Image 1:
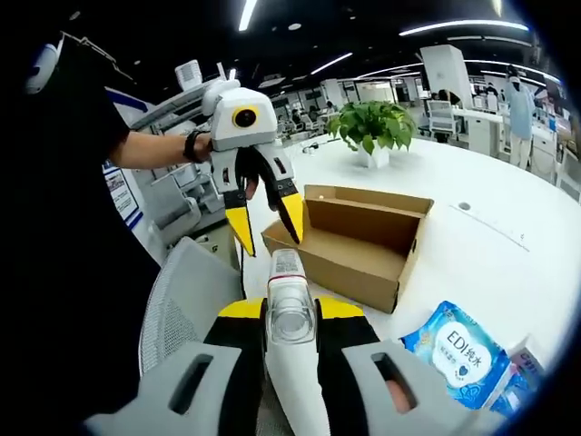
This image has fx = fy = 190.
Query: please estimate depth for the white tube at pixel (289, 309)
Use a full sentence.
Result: Measured from the camera, the white tube at pixel (289, 309) is 9.0 cm away.
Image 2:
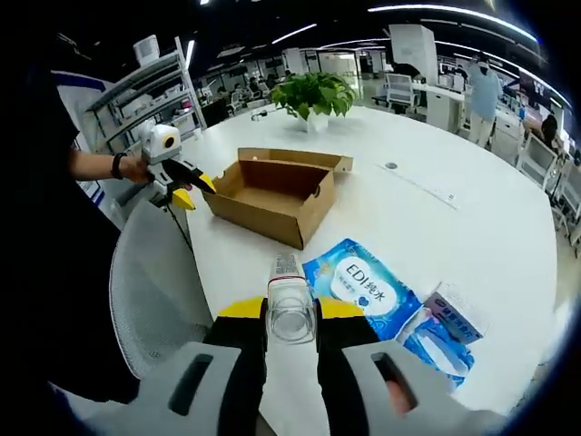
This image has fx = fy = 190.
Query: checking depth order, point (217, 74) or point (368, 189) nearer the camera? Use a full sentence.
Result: Out of point (217, 74) and point (368, 189), closest to the camera is point (368, 189).
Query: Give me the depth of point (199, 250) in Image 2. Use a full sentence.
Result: Point (199, 250) in Image 2 sits 42.3 cm from the camera.
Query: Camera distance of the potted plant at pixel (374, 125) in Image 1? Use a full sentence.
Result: As far as I can tell, the potted plant at pixel (374, 125) in Image 1 is 61.6 cm from the camera.
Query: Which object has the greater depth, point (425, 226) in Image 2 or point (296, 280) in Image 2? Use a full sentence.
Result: Out of point (425, 226) in Image 2 and point (296, 280) in Image 2, the one further from the camera is point (425, 226) in Image 2.
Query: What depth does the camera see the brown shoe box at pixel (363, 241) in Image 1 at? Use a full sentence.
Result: The camera is separated from the brown shoe box at pixel (363, 241) in Image 1 by 41.4 cm.
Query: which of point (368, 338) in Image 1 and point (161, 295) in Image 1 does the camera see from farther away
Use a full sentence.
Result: Seen from the camera, of point (368, 338) in Image 1 and point (161, 295) in Image 1 the further one is point (161, 295) in Image 1.
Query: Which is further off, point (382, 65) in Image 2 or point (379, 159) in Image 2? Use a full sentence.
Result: Ranking point (382, 65) in Image 2 and point (379, 159) in Image 2 by depth, the farther comes out as point (382, 65) in Image 2.
